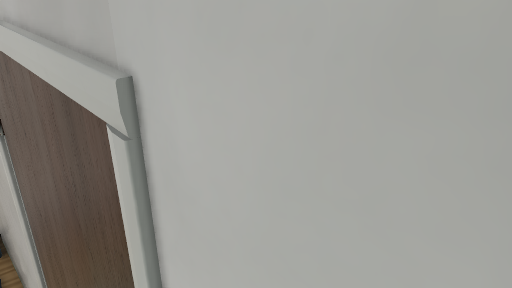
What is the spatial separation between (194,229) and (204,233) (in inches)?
0.58

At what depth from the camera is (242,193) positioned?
25.1cm

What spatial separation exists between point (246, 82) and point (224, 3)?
41mm

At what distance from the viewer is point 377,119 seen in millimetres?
161

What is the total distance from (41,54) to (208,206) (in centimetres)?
31.5

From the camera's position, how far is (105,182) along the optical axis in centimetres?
47.6

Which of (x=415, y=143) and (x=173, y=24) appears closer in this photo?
(x=415, y=143)

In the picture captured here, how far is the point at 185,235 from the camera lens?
13.18 inches

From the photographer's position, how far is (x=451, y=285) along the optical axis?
15.5 cm

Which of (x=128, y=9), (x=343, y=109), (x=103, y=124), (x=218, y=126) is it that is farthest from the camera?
(x=103, y=124)

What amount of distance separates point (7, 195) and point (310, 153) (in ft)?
4.929

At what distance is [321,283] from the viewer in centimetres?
21.5

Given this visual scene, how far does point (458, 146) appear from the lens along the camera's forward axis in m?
0.138

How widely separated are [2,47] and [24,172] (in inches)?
15.23

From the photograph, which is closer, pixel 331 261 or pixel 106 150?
pixel 331 261

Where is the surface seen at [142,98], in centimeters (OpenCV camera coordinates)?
(-8.7, -3.5, 32.7)

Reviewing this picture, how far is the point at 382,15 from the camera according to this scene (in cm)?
14.7

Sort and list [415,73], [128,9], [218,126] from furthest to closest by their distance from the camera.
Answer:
[128,9]
[218,126]
[415,73]

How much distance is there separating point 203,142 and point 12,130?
0.828 m

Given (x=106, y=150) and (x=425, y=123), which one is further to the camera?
(x=106, y=150)

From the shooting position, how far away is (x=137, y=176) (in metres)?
0.360

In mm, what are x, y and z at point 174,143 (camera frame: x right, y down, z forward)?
(-58, 0, 305)

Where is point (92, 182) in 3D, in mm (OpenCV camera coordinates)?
(-199, 47, 520)
